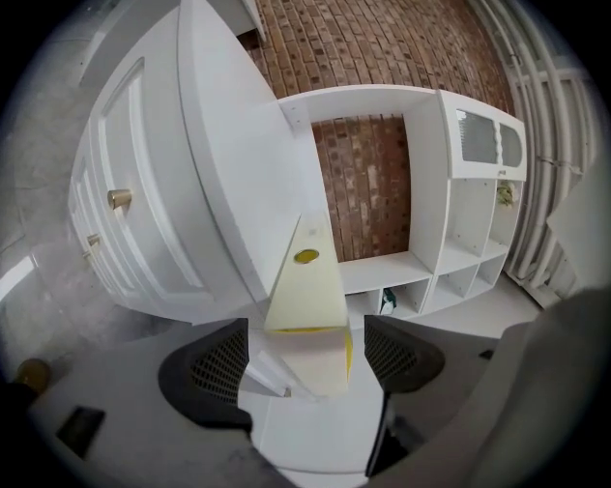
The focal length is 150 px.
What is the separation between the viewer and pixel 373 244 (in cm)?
83.2

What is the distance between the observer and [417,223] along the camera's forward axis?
2.028ft

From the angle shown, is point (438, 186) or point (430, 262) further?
point (430, 262)

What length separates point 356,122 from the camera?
558 mm

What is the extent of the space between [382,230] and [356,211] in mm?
200

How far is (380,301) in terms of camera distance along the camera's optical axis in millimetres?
602

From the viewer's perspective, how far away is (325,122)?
0.576m

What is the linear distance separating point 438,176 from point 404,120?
12.88 inches

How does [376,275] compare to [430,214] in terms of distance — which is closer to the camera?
[430,214]

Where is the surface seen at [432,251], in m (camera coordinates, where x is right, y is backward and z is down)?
(0.558, -0.524, 0.036)

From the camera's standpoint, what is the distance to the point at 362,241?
2.728 ft

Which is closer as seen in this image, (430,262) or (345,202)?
(430,262)

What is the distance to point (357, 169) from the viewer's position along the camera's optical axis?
661 mm

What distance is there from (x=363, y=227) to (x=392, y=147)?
454mm

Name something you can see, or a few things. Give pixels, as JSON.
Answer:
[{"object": "brass knob", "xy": [119, 198]}]

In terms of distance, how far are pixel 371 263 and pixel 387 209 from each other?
1.017 feet

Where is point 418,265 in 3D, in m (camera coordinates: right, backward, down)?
(0.553, -0.612, 0.107)

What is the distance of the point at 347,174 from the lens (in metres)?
0.678
